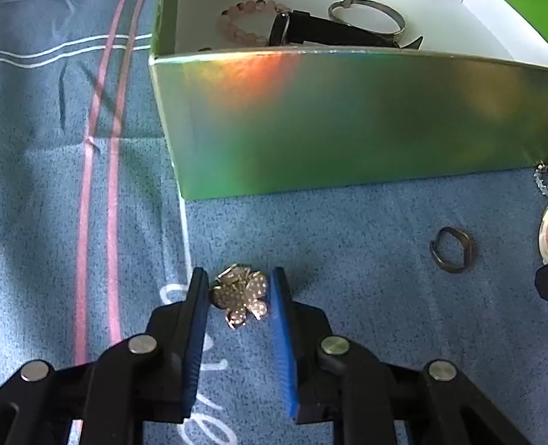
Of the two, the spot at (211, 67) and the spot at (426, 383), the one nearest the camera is the spot at (426, 383).
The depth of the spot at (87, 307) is 12 cm.
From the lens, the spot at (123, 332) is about 12 cm away.
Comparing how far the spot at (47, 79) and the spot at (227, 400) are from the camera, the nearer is the spot at (227, 400).
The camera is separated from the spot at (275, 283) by 11 cm.
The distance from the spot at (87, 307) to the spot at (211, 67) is 10 cm.
